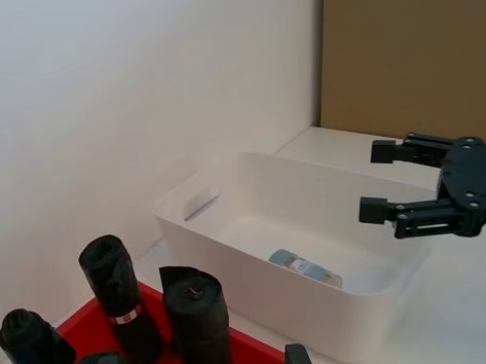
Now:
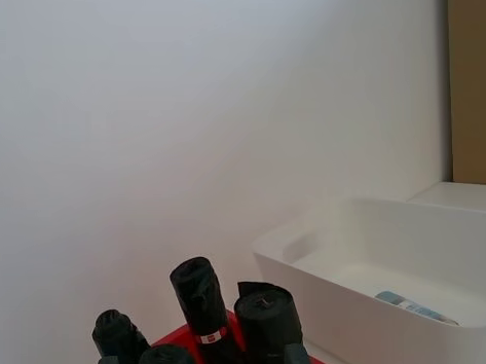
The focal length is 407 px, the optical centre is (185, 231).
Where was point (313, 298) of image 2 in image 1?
[221, 264]
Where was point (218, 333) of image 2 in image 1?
[133, 312]
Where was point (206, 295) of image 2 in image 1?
[122, 279]
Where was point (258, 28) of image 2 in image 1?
out of view
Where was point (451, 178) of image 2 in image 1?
[319, 122]
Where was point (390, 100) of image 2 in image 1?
[273, 47]
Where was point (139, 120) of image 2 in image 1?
[17, 69]
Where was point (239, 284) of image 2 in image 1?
[161, 269]
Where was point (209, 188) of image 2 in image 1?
[102, 146]
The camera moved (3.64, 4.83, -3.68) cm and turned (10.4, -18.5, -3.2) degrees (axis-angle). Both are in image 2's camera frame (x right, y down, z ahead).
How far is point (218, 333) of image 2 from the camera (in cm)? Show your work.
In image 1: (133, 312)
Lens distortion: small
Without the rotation = (133, 312) rotated by (-10.4, 18.5, 3.2) degrees = (260, 395)
Parallax in y = 395 - 333 = 62 px
Pixels from centre = 395 - 231 = 164 px
Depth = (focal length · move down - pixels from centre · move ahead) / parallax = (407 · 4.83 - 164 · (-3.68)) / 62 = (1965.81 - (-603.52)) / 62 = 2569.33 / 62 = 41.4 cm
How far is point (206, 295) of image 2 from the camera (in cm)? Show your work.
In image 1: (122, 279)
Lens distortion: small
Without the rotation = (122, 279) rotated by (-10.4, 18.5, 3.2) degrees = (250, 357)
Parallax in y = 357 - 295 = 62 px
Pixels from centre = 357 - 231 = 126 px
Depth = (focal length · move down - pixels from centre · move ahead) / parallax = (407 · 4.83 - 126 · (-3.68)) / 62 = (1965.81 - (-463.68)) / 62 = 2429.49 / 62 = 39.2 cm
